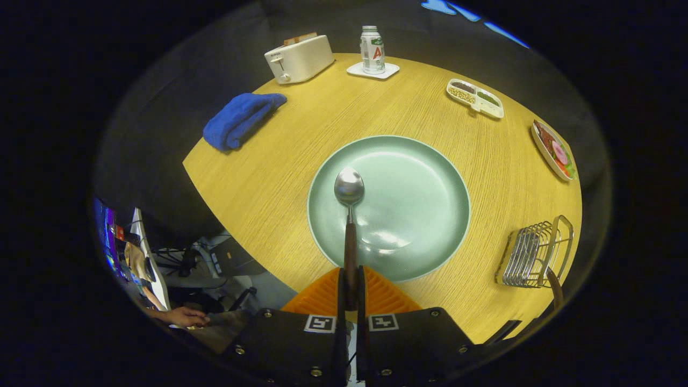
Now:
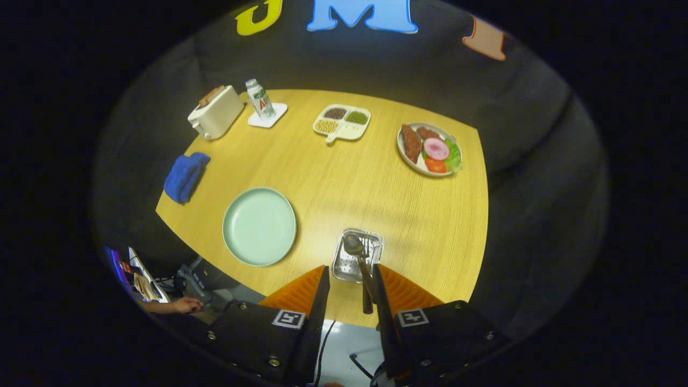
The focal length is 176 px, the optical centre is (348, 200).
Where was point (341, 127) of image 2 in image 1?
[478, 101]
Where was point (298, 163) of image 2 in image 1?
[440, 122]
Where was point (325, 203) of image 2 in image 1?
[489, 183]
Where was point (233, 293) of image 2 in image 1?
[254, 280]
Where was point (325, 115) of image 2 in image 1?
[454, 85]
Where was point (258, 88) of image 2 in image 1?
[377, 35]
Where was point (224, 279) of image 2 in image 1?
[251, 265]
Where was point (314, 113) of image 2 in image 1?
[438, 80]
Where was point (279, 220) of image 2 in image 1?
[429, 195]
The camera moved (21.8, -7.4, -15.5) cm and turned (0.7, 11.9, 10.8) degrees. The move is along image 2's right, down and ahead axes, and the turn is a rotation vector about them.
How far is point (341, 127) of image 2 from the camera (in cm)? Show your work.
Match in image 1: (478, 101)
Lens distortion: too large to triangulate
Depth by eye ≈ 47.9 cm
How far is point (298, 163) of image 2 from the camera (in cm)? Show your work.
Match in image 1: (440, 122)
Lens distortion: too large to triangulate
Depth by eye ≈ 45.5 cm
